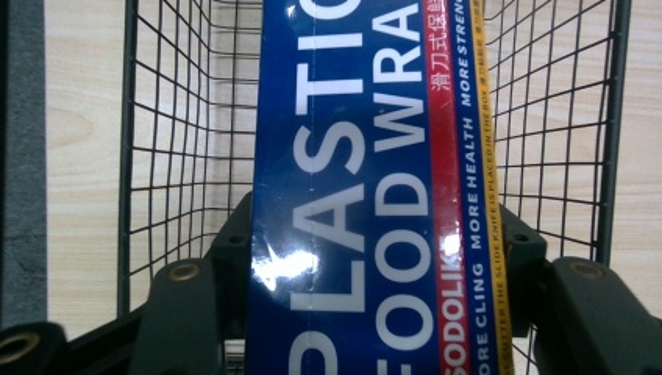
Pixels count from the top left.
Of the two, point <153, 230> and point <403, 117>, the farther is point <153, 230>.
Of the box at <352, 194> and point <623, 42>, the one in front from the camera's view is the box at <352, 194>.
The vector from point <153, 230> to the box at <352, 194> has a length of 0.147 metres.
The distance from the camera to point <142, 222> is 0.177 metres.
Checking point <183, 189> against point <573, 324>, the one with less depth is point <573, 324>.
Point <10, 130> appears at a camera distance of 0.788 metres.
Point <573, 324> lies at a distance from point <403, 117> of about 0.048 metres.
